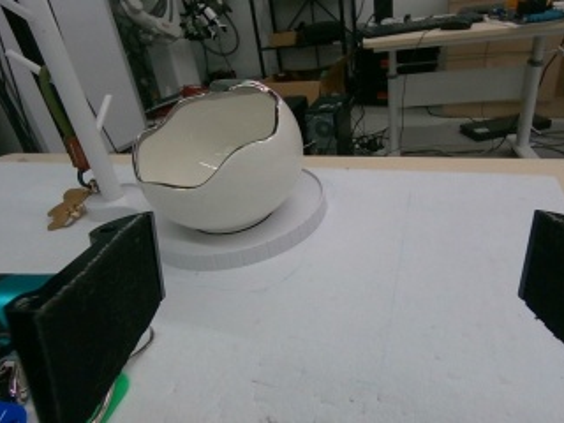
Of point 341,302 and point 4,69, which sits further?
point 4,69

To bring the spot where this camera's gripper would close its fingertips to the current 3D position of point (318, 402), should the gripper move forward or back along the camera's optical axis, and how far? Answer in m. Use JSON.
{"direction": "forward", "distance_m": 0.076}

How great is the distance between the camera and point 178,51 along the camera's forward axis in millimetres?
2795

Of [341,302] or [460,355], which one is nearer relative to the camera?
[460,355]

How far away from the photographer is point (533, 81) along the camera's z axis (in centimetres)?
158.8

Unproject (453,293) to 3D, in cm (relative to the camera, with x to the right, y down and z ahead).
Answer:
(10.8, 5.1, 23.4)

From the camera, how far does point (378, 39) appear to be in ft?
4.21

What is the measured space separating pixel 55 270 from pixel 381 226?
275 mm

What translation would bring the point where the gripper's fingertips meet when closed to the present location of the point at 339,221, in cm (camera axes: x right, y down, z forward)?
(3.5, 0.2, 21.6)

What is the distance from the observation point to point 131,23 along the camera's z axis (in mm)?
2530

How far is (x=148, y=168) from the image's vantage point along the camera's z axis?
31.8cm

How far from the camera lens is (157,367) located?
0.22m

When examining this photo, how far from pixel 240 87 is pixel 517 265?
0.807ft

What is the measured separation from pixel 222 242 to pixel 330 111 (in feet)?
4.93

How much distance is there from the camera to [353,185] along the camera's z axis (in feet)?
1.25

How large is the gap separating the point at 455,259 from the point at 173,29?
109.99 inches

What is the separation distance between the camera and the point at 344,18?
2676 millimetres

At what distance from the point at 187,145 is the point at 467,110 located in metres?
2.33

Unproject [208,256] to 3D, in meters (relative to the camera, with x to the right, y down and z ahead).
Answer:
(-0.055, 0.034, 0.292)

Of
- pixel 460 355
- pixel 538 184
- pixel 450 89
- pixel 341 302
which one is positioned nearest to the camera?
pixel 460 355

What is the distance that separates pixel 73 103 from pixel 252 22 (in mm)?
2950

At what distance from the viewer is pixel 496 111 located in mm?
2119

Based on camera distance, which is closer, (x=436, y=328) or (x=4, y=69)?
(x=436, y=328)

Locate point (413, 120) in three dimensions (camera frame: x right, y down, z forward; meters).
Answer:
(0.851, -0.588, 2.439)

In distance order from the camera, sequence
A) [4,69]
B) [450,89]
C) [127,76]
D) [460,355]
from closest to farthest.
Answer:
[460,355]
[4,69]
[450,89]
[127,76]

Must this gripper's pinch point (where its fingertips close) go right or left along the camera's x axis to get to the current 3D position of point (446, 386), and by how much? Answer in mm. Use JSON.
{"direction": "right", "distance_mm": 67}

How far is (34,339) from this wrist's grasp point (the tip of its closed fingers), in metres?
0.08
